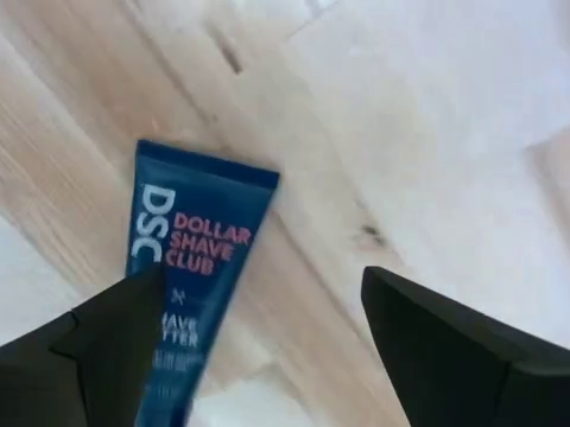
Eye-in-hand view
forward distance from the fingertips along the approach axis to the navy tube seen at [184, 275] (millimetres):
14
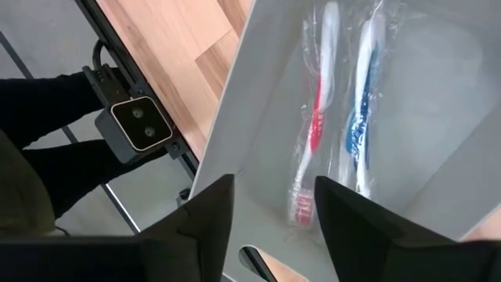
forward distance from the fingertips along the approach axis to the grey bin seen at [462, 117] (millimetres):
56
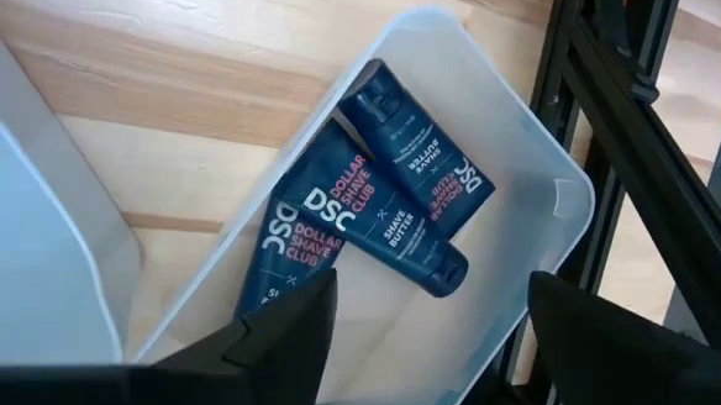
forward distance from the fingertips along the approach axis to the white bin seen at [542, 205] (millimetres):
102
